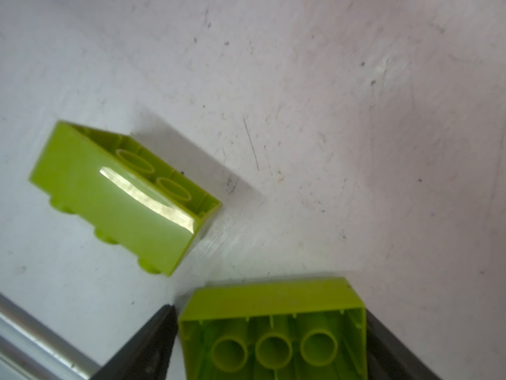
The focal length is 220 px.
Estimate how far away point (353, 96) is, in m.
0.087
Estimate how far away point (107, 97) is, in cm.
8.9
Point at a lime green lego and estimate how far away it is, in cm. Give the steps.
Position in the image: (105, 181)
Endpoints: (47, 141), (193, 242)
Size in the image = √((193 − 47)² + (242 − 141)²) = 178 px
Real size ≈ 4.8 cm
Depth = focal length × real size / size in the image = 220 × 4.8 / 178 = 5.9 cm
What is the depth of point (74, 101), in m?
0.089
